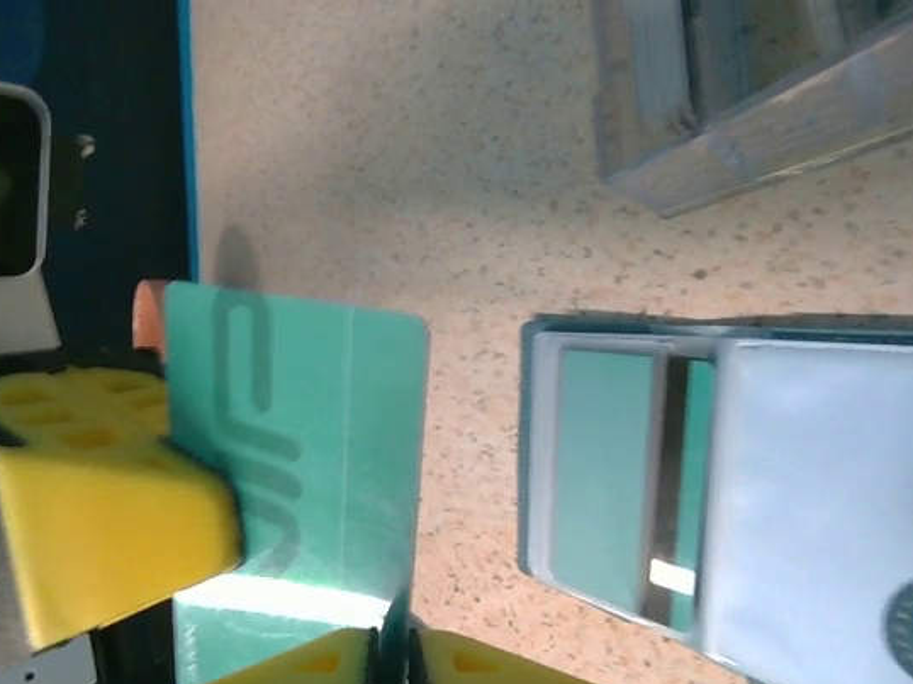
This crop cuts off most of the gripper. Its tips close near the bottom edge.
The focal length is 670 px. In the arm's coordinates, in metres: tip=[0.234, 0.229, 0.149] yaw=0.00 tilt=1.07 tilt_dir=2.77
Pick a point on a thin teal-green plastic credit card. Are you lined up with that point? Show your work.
Thin teal-green plastic credit card: at (297, 433)
Going straight down, the gripper lands at: (865, 514)
Offset right in the picture ~ -0.014 m
Offset up in the picture ~ 0.031 m
Picture right, in the arm's axes = (cos(yaw), sin(yaw)) = (cos(0.00), sin(0.00)) = (1.000, 0.000)
Picture up, in the arm's axes = (-sin(yaw), cos(yaw)) = (0.000, 1.000)
Move = offset right * picture right + offset up * picture up = -0.014 * (1.000, 0.000) + 0.031 * (0.000, 1.000) = (-0.014, 0.031) m
New position = tip + move = (0.234, 0.229) + (-0.014, 0.031) = (0.220, 0.260) m
Length of the move = sqrt((-0.014)**2 + 0.031**2) = 0.034 m
Lined up (within 0.02 m)? 0.034 >= 0.02, so no
